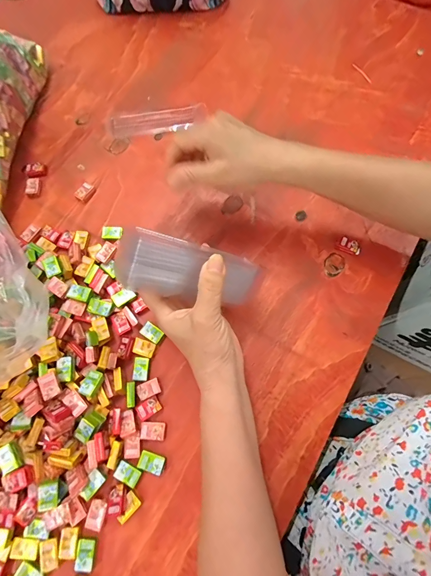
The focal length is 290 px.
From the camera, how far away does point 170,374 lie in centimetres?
33.4

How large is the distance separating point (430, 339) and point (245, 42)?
59.4 centimetres

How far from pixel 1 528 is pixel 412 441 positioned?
1.237ft

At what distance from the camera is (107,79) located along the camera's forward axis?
18.19 inches

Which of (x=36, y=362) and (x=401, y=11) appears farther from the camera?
(x=401, y=11)

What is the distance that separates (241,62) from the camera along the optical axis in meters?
0.468

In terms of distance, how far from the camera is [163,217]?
389mm

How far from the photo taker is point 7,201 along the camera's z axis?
1.284 ft

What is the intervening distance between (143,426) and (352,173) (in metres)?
0.331

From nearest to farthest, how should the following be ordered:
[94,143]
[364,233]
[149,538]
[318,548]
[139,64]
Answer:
[318,548], [149,538], [364,233], [94,143], [139,64]

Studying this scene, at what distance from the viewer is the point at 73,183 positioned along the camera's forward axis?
0.410 meters

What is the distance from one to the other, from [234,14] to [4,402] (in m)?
0.664

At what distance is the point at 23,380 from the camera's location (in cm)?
30.1

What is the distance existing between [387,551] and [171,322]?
22.4 cm

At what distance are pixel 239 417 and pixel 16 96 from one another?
492 mm

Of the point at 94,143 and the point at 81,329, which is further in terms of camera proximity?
the point at 94,143

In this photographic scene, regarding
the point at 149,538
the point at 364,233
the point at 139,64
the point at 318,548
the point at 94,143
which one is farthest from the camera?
the point at 139,64

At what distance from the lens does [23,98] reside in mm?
410

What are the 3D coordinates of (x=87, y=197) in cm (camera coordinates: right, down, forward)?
(-17.4, -12.2, 39.7)

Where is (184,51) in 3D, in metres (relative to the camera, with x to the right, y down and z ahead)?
(-0.050, -0.385, 0.477)

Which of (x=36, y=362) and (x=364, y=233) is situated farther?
(x=364, y=233)

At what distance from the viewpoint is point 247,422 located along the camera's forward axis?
26.1 centimetres

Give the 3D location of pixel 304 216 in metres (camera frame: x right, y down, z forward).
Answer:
(0.118, -0.095, 0.387)
